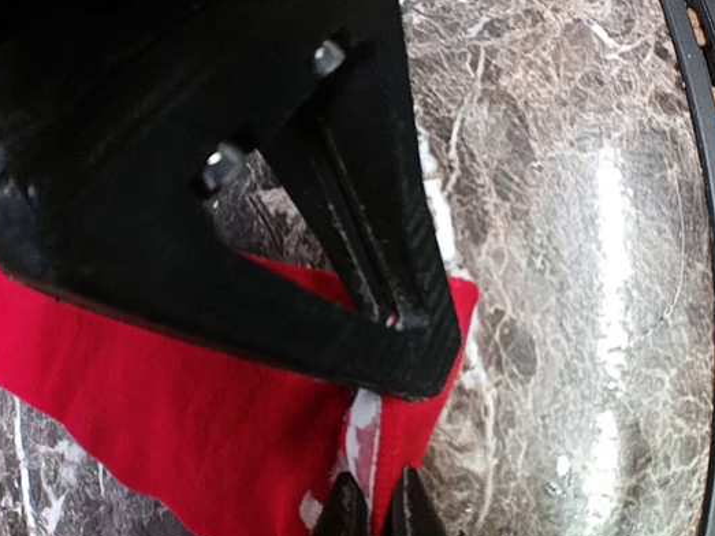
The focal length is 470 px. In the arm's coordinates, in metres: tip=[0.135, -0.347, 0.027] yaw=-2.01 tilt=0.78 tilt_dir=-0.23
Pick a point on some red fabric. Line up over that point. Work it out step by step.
Red fabric: pixel (223, 436)
Spot straight below the gripper: (394, 471)
Error right in the image ≈ -0.045 m
Error up in the image ≈ 0.008 m
Image right, in the arm's axes = (cos(yaw), sin(yaw)) = (cos(-2.01), sin(-2.01)) = (-0.425, -0.905)
Image up, in the arm's axes = (-sin(yaw), cos(yaw)) = (0.905, -0.425)
Move = error right * image right + error up * image up = -0.045 * (-0.425, -0.905) + 0.008 * (0.905, -0.425) = (0.026, 0.037) m
Target = tip + move = (0.135, -0.347) + (0.026, 0.037) = (0.161, -0.310) m
Length of the move = sqrt(0.026^2 + 0.037^2) = 0.045 m
Already lined up (within 0.02 m)? 0.045 >= 0.02, so no
